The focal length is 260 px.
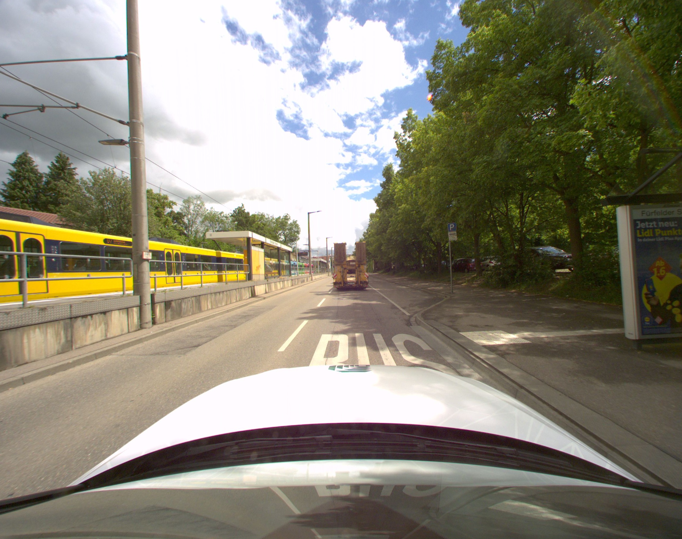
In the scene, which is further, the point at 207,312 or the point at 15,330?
the point at 207,312

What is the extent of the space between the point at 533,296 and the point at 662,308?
6.78 metres

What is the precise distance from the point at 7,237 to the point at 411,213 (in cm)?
1800

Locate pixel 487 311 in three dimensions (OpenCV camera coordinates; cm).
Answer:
(432, 129, 776)

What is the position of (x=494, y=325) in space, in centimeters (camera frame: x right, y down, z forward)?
(339, 130, 583)

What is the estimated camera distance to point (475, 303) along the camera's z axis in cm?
933

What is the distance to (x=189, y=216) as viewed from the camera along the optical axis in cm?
4385

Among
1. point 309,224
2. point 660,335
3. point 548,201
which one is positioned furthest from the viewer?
point 309,224

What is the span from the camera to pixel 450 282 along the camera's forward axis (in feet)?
65.7

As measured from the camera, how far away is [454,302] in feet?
33.5

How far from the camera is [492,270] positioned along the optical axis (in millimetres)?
14614

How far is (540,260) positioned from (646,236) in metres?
10.6

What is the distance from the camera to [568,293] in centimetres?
961

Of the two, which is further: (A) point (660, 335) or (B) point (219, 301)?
(B) point (219, 301)

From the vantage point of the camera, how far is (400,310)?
30.8ft

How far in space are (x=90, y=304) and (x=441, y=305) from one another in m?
9.61

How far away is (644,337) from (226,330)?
8.21 meters

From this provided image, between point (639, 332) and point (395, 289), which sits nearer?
point (639, 332)

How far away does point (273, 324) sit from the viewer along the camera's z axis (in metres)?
7.42

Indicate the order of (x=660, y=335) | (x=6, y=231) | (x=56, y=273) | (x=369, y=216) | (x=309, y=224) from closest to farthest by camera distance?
(x=660, y=335), (x=6, y=231), (x=56, y=273), (x=309, y=224), (x=369, y=216)

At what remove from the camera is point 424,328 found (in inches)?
254

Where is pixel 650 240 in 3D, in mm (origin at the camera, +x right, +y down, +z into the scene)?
(4648, -413, 3893)

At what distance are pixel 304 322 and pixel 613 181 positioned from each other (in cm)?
978
